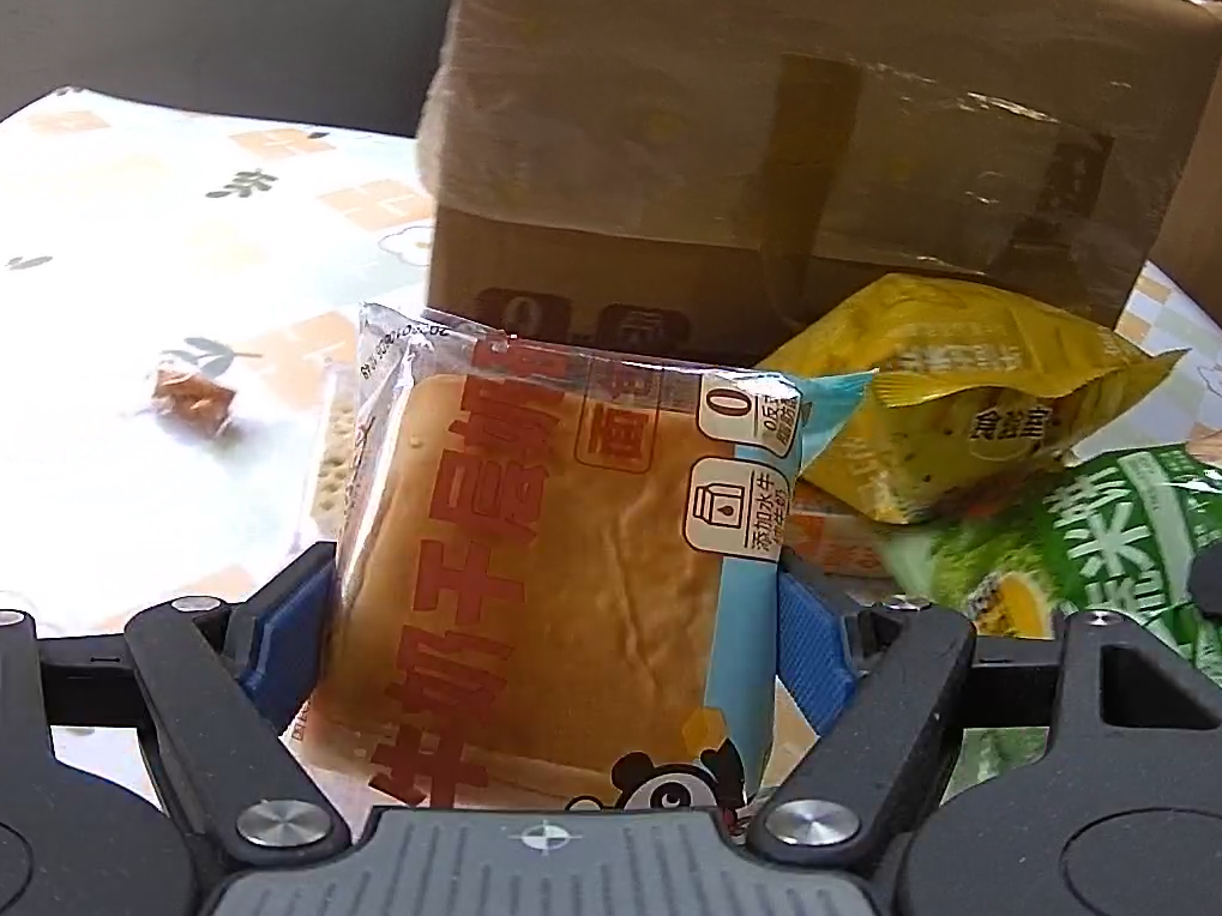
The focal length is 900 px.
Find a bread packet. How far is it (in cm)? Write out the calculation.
Location: (540, 554)
Edge pixels: (341, 543), (775, 621)
Apparent span = √((775 − 341)² + (621 − 543)²) = 441 px
True span ≈ 6.2 cm
Distance = focal length × true span / apparent span = 900 × 6.2 / 441 = 12.7 cm
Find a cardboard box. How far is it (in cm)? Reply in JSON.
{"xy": [805, 42], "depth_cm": 25.1}
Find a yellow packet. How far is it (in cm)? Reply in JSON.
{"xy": [961, 403], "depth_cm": 21.1}
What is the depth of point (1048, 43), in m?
0.246
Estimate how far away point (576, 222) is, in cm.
28.7
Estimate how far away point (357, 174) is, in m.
0.489
